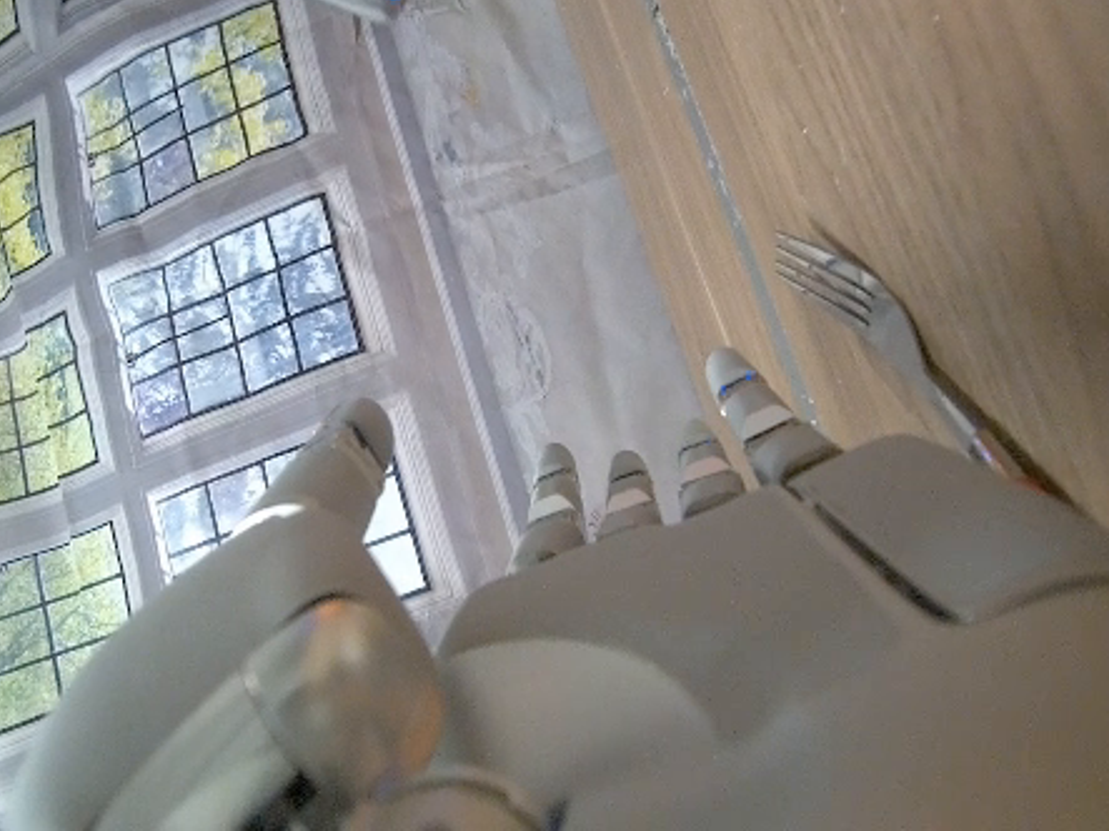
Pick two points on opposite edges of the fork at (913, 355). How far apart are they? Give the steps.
True span ≈ 12.4 cm
Opposite edges: (784, 232), (1057, 494)
Apparent span = √((1057 - 784)² + (494 - 232)²) = 378 px
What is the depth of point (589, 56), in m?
0.502
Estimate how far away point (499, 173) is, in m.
0.574
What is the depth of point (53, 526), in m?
0.648
